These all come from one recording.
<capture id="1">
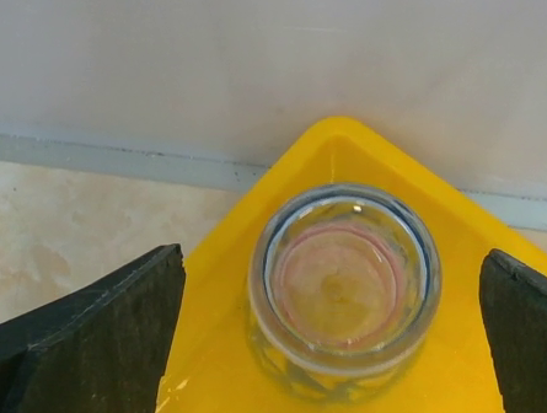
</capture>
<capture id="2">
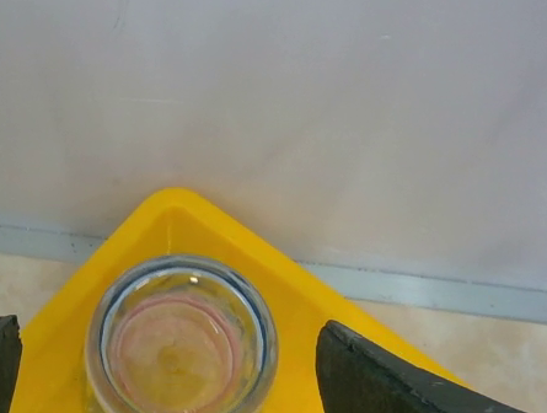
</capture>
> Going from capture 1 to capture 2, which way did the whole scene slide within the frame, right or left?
left
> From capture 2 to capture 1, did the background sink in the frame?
no
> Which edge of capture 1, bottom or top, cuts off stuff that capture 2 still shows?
top
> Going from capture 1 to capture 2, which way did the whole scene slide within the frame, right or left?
left
